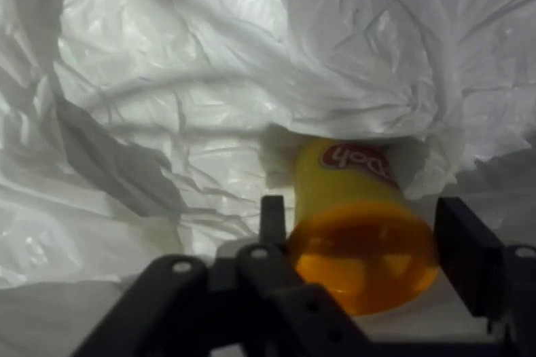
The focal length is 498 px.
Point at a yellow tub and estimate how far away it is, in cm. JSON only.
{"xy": [341, 184], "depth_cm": 16.7}
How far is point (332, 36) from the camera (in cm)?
16.8
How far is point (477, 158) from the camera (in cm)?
19.8
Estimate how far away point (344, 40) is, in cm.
16.9
